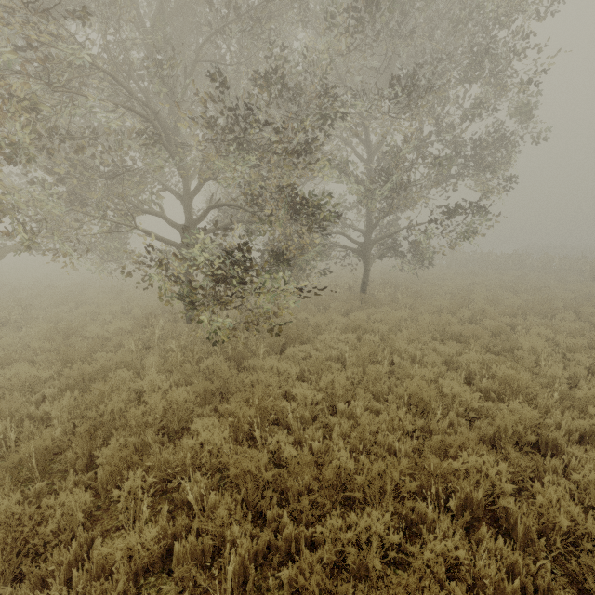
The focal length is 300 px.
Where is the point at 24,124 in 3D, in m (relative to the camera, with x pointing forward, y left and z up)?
(5.02, 4.61, 2.93)

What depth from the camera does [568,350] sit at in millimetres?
7406

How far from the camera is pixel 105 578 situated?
2750mm

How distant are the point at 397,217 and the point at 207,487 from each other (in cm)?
1521

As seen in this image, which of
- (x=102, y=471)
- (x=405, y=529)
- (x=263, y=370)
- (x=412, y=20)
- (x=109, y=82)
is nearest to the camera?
(x=405, y=529)

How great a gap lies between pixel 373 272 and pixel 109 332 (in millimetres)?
15993

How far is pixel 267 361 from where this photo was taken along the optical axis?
6.23 metres

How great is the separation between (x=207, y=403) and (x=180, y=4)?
1016cm

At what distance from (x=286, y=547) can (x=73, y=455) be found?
3073 millimetres

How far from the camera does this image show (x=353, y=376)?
6.12m

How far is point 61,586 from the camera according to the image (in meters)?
2.42

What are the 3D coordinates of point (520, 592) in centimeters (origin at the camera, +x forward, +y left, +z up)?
(255, -191, -253)

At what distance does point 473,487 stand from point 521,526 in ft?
1.85

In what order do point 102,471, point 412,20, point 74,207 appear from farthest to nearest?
1. point 412,20
2. point 74,207
3. point 102,471

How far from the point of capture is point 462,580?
8.70 ft

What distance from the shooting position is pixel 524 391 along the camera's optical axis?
538 centimetres

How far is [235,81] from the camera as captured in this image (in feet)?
34.3

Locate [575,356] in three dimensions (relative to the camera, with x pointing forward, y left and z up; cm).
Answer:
(696, -652, -138)

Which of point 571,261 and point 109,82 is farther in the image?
point 571,261

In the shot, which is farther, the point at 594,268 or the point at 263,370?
the point at 594,268

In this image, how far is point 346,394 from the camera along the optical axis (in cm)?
567

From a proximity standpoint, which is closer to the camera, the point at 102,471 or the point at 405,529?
the point at 405,529
